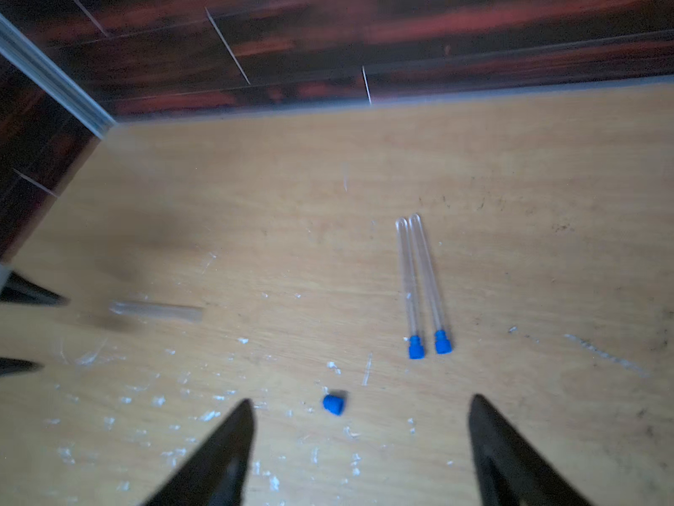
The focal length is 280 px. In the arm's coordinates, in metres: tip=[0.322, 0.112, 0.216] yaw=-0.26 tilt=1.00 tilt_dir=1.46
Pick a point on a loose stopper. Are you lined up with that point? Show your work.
Loose stopper: pixel (333, 403)
Spot straight below the gripper: (405, 419)
Error right in the picture ≈ -0.072 m
Error up in the picture ≈ 0.013 m
Picture right, in the arm's axes = (cos(yaw), sin(yaw)) = (cos(-0.26), sin(-0.26)) = (0.966, -0.257)
Picture up, in the arm's axes = (-sin(yaw), cos(yaw)) = (0.257, 0.966)
Move = error right · picture right + error up · picture up = -0.072 · (0.966, -0.257) + 0.013 · (0.257, 0.966) = (-0.066, 0.031) m
New position = tip + move = (0.322, 0.112) + (-0.066, 0.031) = (0.256, 0.143) m
Length of the move = √((-0.066)² + 0.031²) = 0.073 m
Lined up (within 0.02 m)? 0.073 ≥ 0.02, so no
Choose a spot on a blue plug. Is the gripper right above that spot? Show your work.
Blue plug: pixel (415, 348)
Spot straight below the gripper: (405, 419)
Error right in the picture ≈ 0.016 m
Error up in the picture ≈ 0.061 m
Picture right, in the arm's axes = (cos(yaw), sin(yaw)) = (cos(-0.26), sin(-0.26)) = (0.966, -0.257)
Picture up, in the arm's axes = (-sin(yaw), cos(yaw)) = (0.257, 0.966)
Move = error right · picture right + error up · picture up = 0.016 · (0.966, -0.257) + 0.061 · (0.257, 0.966) = (0.031, 0.055) m
New position = tip + move = (0.322, 0.112) + (0.031, 0.055) = (0.353, 0.167) m
Length of the move = √(0.031² + 0.055²) = 0.063 m
Lined up (within 0.02 m)? 0.063 ≥ 0.02, so no
